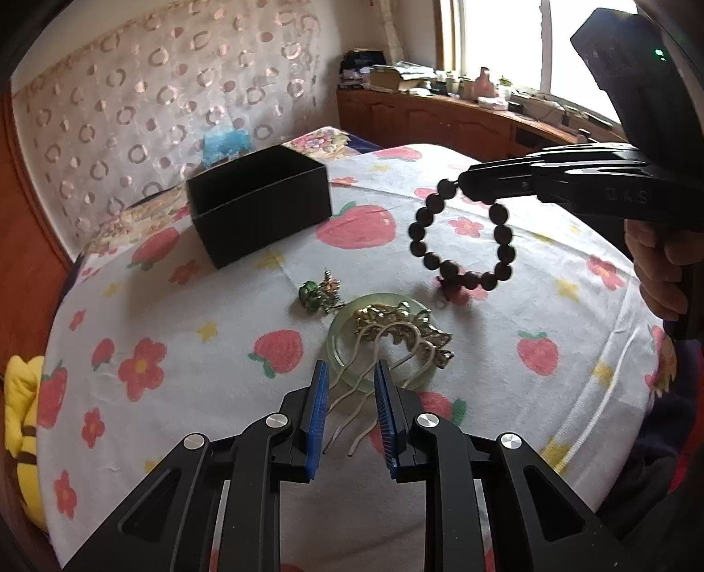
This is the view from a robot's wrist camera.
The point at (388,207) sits 279 millimetres from the camera.
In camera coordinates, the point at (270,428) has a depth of 72 millimetres.
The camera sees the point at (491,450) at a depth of 65 millimetres.
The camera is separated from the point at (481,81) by 1112 millimetres.
